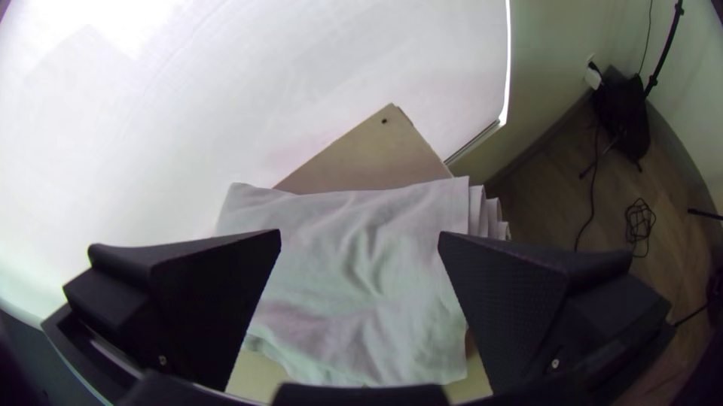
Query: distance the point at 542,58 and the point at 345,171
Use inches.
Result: 21.2 in.
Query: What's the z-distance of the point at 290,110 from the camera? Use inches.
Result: 11.7 in.
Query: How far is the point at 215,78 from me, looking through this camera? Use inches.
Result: 8.9 in.
